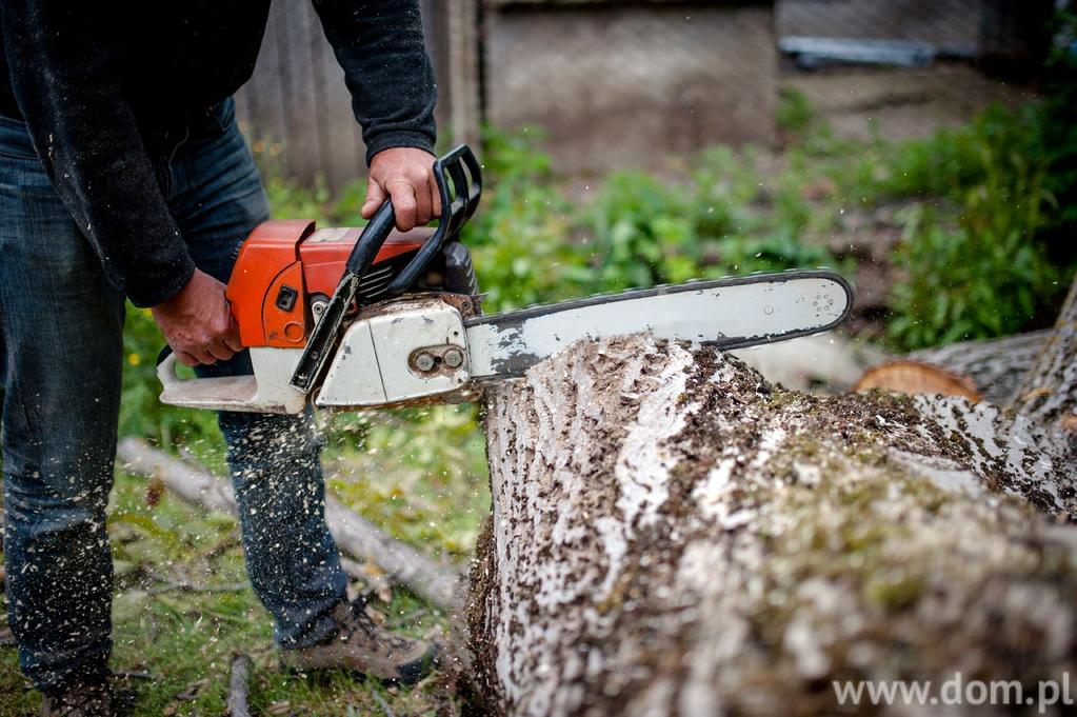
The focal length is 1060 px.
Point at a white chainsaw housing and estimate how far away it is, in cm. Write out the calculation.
Pixel: (356, 366)
Edge pixels: (161, 400), (465, 342)
Span in pixels = sqrt((465 - 161)^2 + (400 - 342)^2) = 309 px
Physical span ≈ 40.6 cm
Distance from the camera = focal length * physical span / span in pixels = 1060 * 40.6 / 309 = 139.3 cm
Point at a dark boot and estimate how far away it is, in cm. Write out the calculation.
Pixel: (365, 651)
Edge pixels: (283, 651), (435, 657)
Span in pixels = sqrt((435 - 283)^2 + (657 - 651)^2) = 152 px
Physical span ≈ 23.7 cm
Distance from the camera = focal length * physical span / span in pixels = 1060 * 23.7 / 152 = 165.3 cm
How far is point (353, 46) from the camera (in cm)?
154.4
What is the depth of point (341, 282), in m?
1.367
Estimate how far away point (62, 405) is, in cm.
143.2
